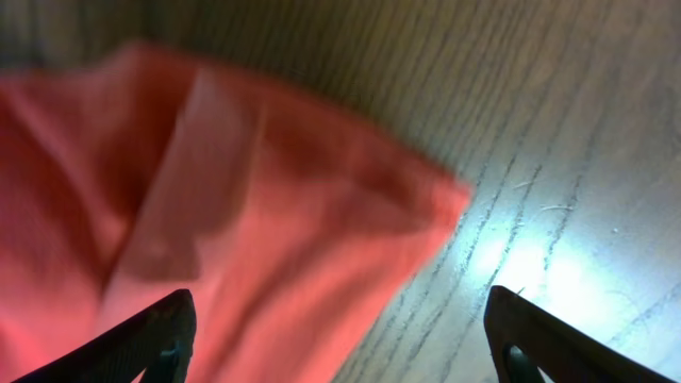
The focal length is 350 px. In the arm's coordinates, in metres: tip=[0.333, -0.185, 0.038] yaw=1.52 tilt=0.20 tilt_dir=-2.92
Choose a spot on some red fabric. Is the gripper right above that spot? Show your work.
Red fabric: pixel (193, 180)
Where the gripper would land: (343, 247)
Gap right in the image ≈ -0.059 m
Gap up in the image ≈ 0.027 m
Image right, in the arm's axes = (cos(yaw), sin(yaw)) = (cos(1.52), sin(1.52)) = (0.051, 0.999)
Image up, in the arm's axes = (-sin(yaw), cos(yaw)) = (-0.999, 0.051)
Move = gap right · image right + gap up · image up = -0.059 · (0.051, 0.999) + 0.027 · (-0.999, 0.051) = (-0.030, -0.058) m
Target = tip + move = (0.333, -0.185) + (-0.030, -0.058) = (0.303, -0.243) m
Length of the move = √((-0.030)² + (-0.058)²) = 0.065 m
Lined up (within 0.02 m)? 0.065 ≥ 0.02, so no
